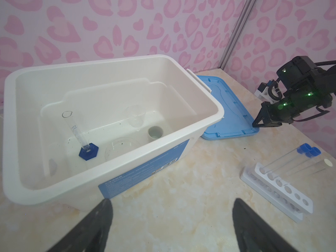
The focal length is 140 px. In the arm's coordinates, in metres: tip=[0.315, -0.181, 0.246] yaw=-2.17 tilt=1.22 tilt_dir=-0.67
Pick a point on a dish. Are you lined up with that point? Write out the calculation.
Dish: pixel (123, 146)
Going straight down, the gripper lands at: (145, 245)
Offset right in the image ≈ -0.081 m
Offset up in the image ≈ 0.193 m
Image right, in the arm's axes = (cos(yaw), sin(yaw)) = (cos(-2.17), sin(-2.17)) = (-0.564, -0.826)
Image up, in the arm's axes = (-sin(yaw), cos(yaw)) = (0.826, -0.564)
Move = offset right · image right + offset up · image up = -0.081 · (-0.564, -0.826) + 0.193 · (0.826, -0.564) = (0.205, -0.042) m
Target = tip + move = (0.315, -0.181) + (0.205, -0.042) = (0.520, -0.223) m
Length of the move = √(0.205² + (-0.042)²) = 0.209 m
Lined up (within 0.02 m)? 0.209 ≥ 0.02, so no
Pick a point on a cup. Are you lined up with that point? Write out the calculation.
Cup: pixel (155, 131)
Going straight down, the gripper lands at: (145, 245)
Offset right in the image ≈ 0.000 m
Offset up in the image ≈ 0.237 m
Image right, in the arm's axes = (cos(yaw), sin(yaw)) = (cos(-2.17), sin(-2.17)) = (-0.564, -0.826)
Image up, in the arm's axes = (-sin(yaw), cos(yaw)) = (0.826, -0.564)
Move = offset right · image right + offset up · image up = 0.000 · (-0.564, -0.826) + 0.237 · (0.826, -0.564) = (0.196, -0.134) m
Target = tip + move = (0.315, -0.181) + (0.196, -0.134) = (0.511, -0.315) m
Length of the move = √(0.196² + (-0.134)²) = 0.237 m
Lined up (within 0.02 m)? 0.237 ≥ 0.02, so no
